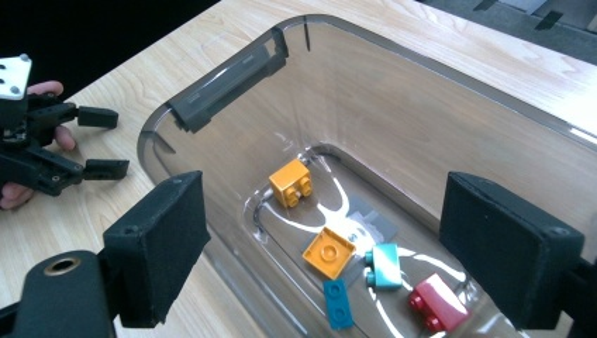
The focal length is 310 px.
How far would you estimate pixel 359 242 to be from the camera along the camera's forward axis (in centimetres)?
25.7

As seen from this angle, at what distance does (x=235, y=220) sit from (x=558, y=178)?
0.24 m

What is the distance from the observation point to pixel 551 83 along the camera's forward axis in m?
0.32

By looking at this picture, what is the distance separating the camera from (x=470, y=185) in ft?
0.28

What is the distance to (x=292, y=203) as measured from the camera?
274mm

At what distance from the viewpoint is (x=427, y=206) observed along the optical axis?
0.26 meters

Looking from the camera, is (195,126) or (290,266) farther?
(290,266)

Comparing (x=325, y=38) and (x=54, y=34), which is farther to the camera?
(x=54, y=34)

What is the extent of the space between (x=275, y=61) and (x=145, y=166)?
121 mm

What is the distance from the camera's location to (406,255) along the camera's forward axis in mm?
246

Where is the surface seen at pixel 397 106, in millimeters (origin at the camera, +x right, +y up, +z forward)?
(71, 44, 217)

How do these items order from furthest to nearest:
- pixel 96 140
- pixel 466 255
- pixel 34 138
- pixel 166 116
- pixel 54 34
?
pixel 54 34
pixel 96 140
pixel 34 138
pixel 166 116
pixel 466 255

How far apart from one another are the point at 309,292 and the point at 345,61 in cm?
18.1

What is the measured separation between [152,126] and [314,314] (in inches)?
7.06

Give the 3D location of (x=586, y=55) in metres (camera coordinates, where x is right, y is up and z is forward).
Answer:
(1.052, 0.412, 1.109)

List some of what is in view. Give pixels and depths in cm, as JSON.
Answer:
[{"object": "teal brick", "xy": [385, 266], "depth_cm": 22.8}, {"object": "blue plate", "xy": [338, 303], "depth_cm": 21.7}, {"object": "yellow brick", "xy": [293, 183], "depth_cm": 25.9}, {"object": "red brick", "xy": [438, 300], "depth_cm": 19.9}]

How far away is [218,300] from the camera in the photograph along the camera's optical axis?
0.25 meters

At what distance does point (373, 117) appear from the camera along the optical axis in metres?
0.24
